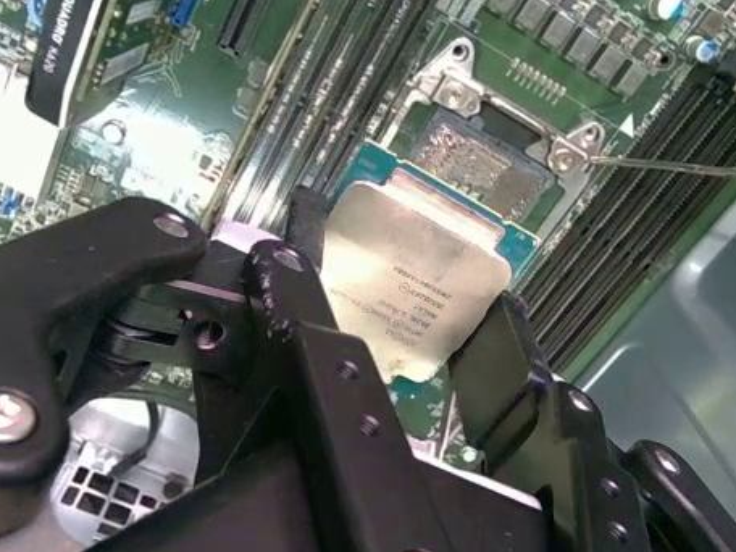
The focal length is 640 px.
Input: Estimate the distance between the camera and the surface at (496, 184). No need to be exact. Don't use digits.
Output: Two hundred thirty-eight millimetres
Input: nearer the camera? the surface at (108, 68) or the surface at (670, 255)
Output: The surface at (108, 68)
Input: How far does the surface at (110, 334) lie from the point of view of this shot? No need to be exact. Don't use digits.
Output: Ninety-six millimetres
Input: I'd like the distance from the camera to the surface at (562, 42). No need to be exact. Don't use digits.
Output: Two hundred seventeen millimetres
